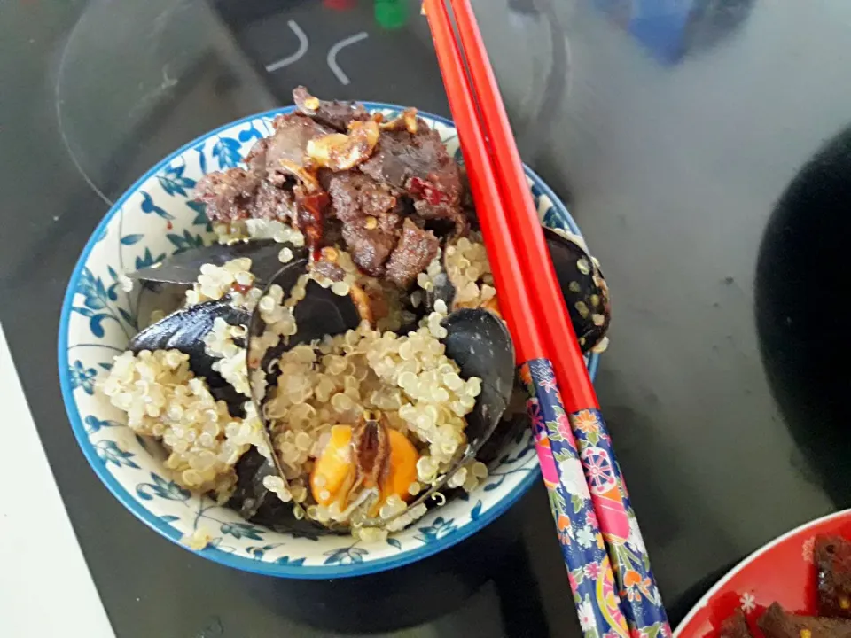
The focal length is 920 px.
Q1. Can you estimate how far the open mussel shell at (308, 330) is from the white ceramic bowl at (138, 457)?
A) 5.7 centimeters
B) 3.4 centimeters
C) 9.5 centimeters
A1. A

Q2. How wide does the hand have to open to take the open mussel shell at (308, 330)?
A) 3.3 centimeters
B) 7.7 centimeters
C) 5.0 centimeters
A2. A

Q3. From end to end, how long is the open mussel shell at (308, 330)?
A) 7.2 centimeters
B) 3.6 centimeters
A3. A

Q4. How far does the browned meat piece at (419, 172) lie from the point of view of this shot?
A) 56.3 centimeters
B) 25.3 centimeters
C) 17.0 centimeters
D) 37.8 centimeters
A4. B

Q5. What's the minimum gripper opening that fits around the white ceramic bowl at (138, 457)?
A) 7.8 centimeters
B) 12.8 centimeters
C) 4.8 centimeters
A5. B

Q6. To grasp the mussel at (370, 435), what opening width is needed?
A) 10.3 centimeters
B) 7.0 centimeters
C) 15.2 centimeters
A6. B

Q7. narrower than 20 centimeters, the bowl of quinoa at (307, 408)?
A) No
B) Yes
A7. B

